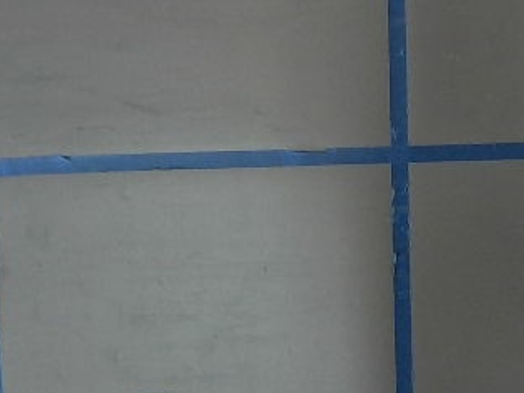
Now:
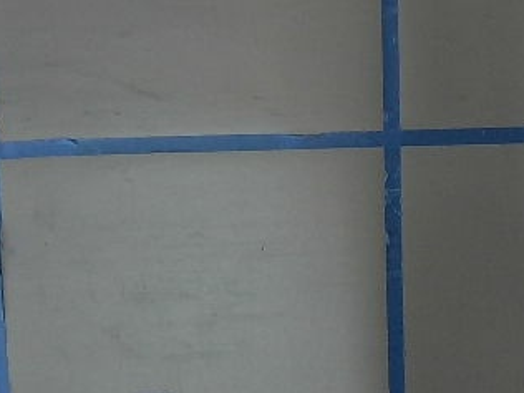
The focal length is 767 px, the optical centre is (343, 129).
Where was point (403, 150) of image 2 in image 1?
[412, 166]
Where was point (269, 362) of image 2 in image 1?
[272, 385]
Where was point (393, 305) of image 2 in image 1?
[401, 327]
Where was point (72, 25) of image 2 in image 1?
[64, 37]
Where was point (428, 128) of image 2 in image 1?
[437, 143]
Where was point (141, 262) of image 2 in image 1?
[139, 283]
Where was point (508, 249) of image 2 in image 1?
[520, 269]
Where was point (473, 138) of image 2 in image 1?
[484, 154]
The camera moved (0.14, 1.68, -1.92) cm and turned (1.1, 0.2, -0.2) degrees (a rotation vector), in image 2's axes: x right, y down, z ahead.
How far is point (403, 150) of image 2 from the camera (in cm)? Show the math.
In image 1: (412, 166)
Lens distortion: small
Without the rotation = (412, 166) rotated by (-1.1, -0.2, 0.2) degrees = (409, 181)
Shift in y = 181 − 150 = 31 px
Pixels from centre = 181 − 129 = 52 px
Depth = (focal length × move down − pixels from centre × move ahead) / shift = (767 × 1.68 − 52 × (-1.92)) / 31 = (1288.56 − (-99.84)) / 31 = 1388.4 / 31 = 44.8 cm
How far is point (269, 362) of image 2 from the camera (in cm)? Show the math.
In image 1: (272, 385)
Lens distortion: small
Without the rotation = (272, 385) rotated by (-1.1, -0.2, 0.2) degrees = (268, 401)
Shift in y = 401 − 362 = 39 px
Pixels from centre = 401 − 129 = 272 px
Depth = (focal length × move down − pixels from centre × move ahead) / shift = (767 × 1.68 − 272 × (-1.92)) / 39 = (1288.56 − (-522.24)) / 39 = 1810.8 / 39 = 46.4 cm
